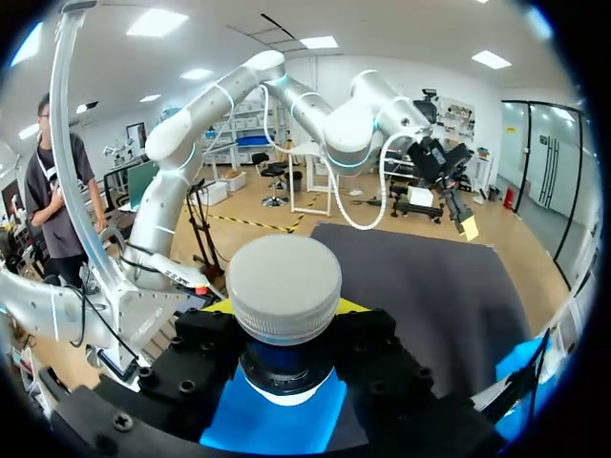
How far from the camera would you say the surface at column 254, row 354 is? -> roughly 0.080 metres
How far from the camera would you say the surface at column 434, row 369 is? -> roughly 0.214 metres
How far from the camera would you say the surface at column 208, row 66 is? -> roughly 2.953 metres
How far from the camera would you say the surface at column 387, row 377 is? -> roughly 0.047 metres
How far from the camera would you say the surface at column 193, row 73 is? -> roughly 3.088 metres
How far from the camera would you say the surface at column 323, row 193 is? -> roughly 2.817 metres
